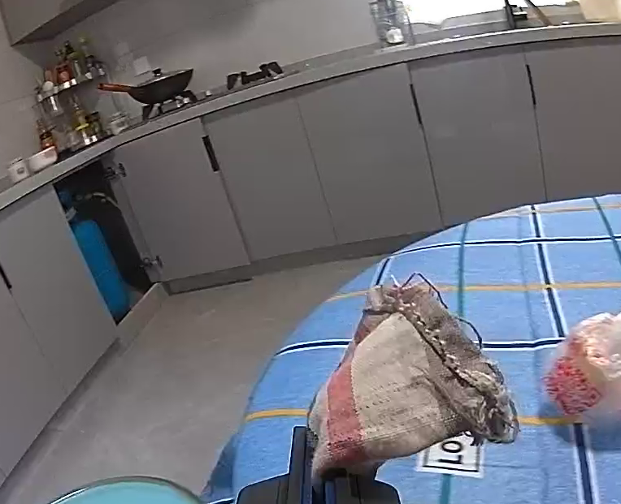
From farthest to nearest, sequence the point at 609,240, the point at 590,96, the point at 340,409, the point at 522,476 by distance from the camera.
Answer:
the point at 590,96 → the point at 609,240 → the point at 522,476 → the point at 340,409

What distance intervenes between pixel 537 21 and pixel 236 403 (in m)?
1.916

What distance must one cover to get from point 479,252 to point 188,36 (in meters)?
2.275

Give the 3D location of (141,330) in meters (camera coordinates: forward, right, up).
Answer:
(2.018, -0.716, -0.320)

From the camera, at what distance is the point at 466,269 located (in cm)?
44.6

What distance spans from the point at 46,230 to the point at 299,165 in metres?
0.961

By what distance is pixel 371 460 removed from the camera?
8.8cm

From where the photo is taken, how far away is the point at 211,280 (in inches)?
86.74

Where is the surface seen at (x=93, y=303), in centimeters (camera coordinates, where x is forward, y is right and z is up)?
(174.4, -81.0, -17.3)

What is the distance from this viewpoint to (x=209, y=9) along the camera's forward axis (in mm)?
2247

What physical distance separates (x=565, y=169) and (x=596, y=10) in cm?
70.5

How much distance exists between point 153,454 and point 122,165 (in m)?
1.263

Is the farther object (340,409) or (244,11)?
(244,11)

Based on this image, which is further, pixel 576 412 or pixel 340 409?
pixel 576 412

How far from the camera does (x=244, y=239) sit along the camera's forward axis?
6.874 ft

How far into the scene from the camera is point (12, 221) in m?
1.407

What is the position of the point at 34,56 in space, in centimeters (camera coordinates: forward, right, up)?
(227.0, -146.6, 110.3)

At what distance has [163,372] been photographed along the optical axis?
1657 millimetres

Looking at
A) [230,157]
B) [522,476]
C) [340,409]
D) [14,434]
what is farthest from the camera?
[230,157]

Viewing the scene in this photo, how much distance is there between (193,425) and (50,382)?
53.0 centimetres

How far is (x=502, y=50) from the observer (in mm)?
1591

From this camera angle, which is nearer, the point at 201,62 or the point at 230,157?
the point at 230,157

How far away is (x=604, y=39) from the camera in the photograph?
148.5cm
